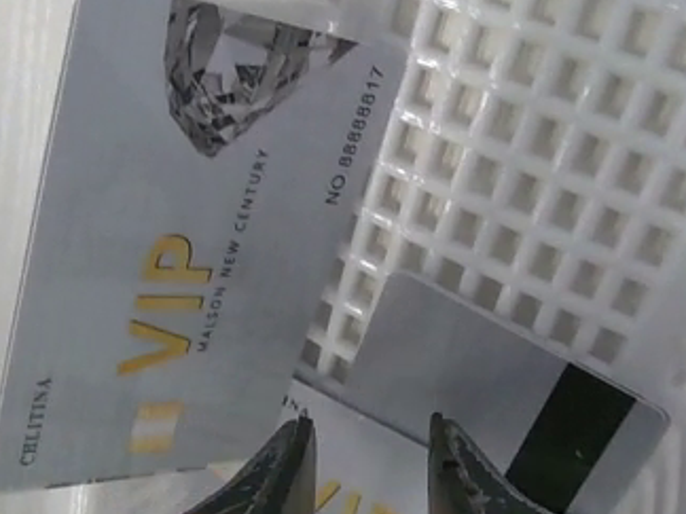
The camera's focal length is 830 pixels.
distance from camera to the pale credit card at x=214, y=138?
12.6 centimetres
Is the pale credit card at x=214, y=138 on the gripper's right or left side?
left
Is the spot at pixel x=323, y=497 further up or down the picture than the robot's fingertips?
down
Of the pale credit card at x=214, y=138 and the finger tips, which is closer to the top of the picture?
the pale credit card at x=214, y=138
